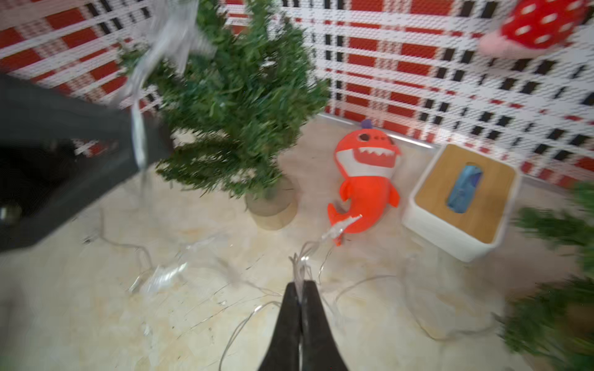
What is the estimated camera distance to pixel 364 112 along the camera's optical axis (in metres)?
0.583

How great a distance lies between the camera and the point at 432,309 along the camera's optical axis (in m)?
0.302

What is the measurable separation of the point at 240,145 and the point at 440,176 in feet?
1.116

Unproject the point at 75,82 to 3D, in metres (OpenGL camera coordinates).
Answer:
(-0.524, 0.218, -0.487)

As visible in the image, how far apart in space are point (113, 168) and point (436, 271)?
0.409 meters

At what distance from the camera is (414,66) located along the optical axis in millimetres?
443

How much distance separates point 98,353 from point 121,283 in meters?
0.093

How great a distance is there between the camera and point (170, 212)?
17.62 inches

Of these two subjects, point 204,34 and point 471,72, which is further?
point 471,72

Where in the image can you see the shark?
(367, 190)

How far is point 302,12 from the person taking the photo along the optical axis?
0.487 meters

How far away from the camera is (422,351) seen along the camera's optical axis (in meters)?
0.275

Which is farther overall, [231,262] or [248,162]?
[231,262]

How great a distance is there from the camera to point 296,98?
207 mm

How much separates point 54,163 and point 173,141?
0.052 meters

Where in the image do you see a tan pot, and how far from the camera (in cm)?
(273, 208), 37.0 cm

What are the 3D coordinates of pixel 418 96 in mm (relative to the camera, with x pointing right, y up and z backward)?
(277, 186, -482)

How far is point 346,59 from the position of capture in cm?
50.9

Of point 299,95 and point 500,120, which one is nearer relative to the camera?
point 299,95

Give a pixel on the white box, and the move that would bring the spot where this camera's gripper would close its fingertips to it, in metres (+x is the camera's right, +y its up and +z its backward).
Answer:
(439, 236), offset (0.226, -0.031, -0.240)
